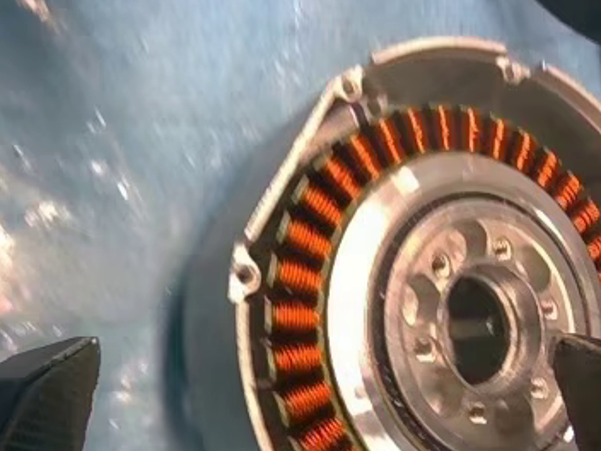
Query: Estimate depth: the spot at pixel [79, 381].
Result: 85 millimetres.
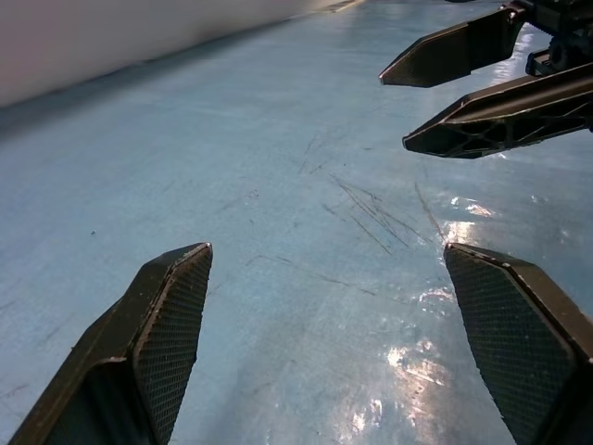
Query: Estimate depth: the spot at pixel [287, 123].
Result: 346 millimetres.
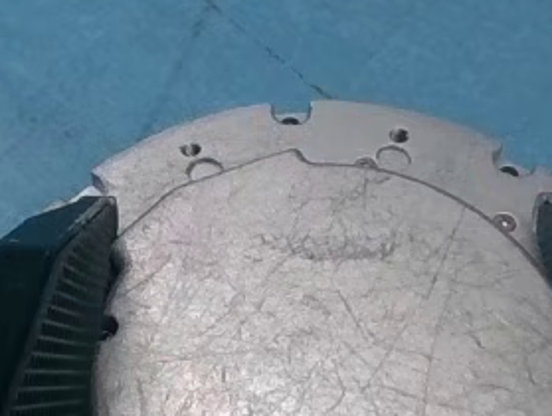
Query: Estimate depth: the spot at pixel [295, 268].
Result: 99 millimetres.
